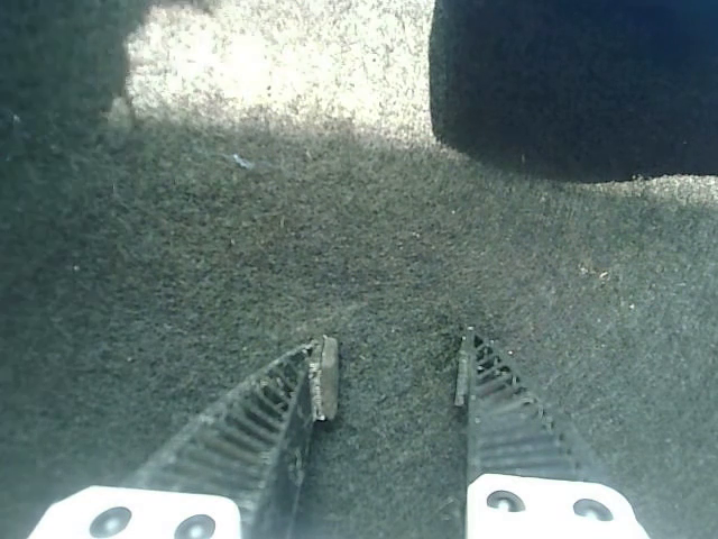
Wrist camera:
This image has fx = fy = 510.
Could you estimate how far the black shirt @ (x=572, y=90) is from the camera, in centimeters? Digits only.
13.2
Depth reading at the surface at (x=449, y=271), in centimeters? Digits only.
12.8
how far the surface at (x=275, y=243) from the surface at (x=452, y=392)
Give it in centimeters. Digits only.
5.7
How far away from the viewer does the surface at (x=86, y=337) sit, in centimeters? Digits only.
11.4
Measure how much further back the surface at (x=321, y=427) is relative to the surface at (x=580, y=459). Give it in centimeters. Digits only.
3.3
Give the depth of the surface at (x=90, y=40) relative to the camera. Give it in centimeters. Digits only.
11.9
Checking: how far is the surface at (x=275, y=243) from my camera right now, in centimeters? Digits only.
12.2
I'd like the distance from the camera to the surface at (x=452, y=392). Give it in centimeters. Digits only.
12.6
